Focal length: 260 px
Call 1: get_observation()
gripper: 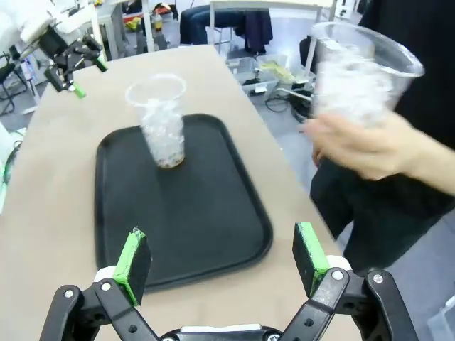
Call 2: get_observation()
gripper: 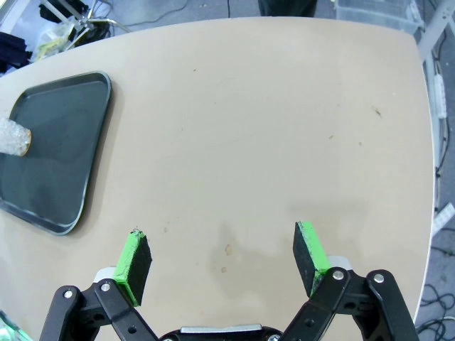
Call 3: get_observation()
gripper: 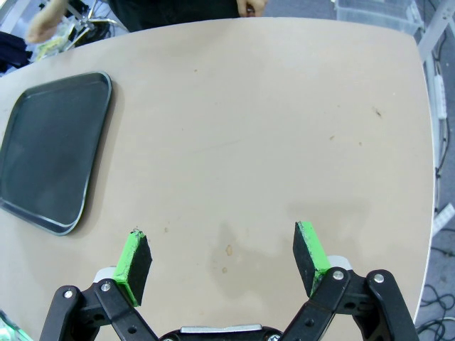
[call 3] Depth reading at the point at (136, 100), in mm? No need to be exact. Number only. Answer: 336
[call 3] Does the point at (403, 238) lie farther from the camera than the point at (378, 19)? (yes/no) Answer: no
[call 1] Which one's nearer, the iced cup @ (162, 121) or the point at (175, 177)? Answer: iced cup @ (162, 121)
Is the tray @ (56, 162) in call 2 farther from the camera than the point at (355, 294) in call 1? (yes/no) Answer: yes
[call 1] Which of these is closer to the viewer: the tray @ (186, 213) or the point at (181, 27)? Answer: tray @ (186, 213)
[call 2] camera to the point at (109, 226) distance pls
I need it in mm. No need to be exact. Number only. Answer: 307
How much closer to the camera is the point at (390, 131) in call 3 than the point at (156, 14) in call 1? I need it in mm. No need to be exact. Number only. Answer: 2025
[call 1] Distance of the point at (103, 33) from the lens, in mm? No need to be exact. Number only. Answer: 1931
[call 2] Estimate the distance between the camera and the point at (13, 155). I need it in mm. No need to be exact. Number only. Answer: 403
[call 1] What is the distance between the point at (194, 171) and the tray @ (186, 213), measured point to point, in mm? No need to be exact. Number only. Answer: 88
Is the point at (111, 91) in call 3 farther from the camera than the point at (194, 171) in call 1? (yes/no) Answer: no
